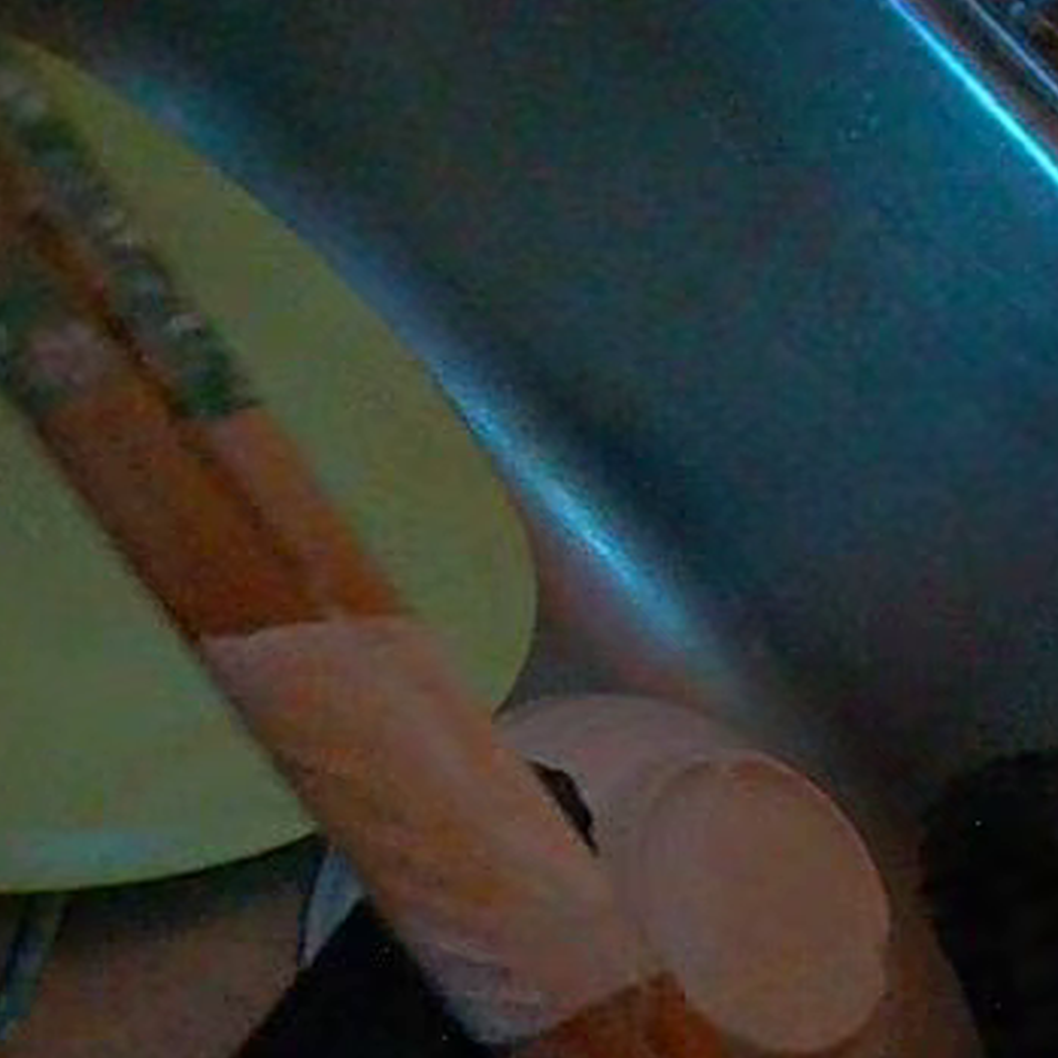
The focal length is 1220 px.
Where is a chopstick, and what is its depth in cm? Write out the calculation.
Position in the image: (189, 474)
Endpoints: (280, 769), (437, 654)
Size in the image = √((437 - 280)² + (769 - 654)²) = 195 px
Real size ≈ 1.0 cm
Distance from the camera = focal length × real size / size in the image = 1220 × 1.0 / 195 = 6.3 cm
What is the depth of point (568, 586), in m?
0.322
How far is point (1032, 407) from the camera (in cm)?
27.1
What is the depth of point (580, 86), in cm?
28.3
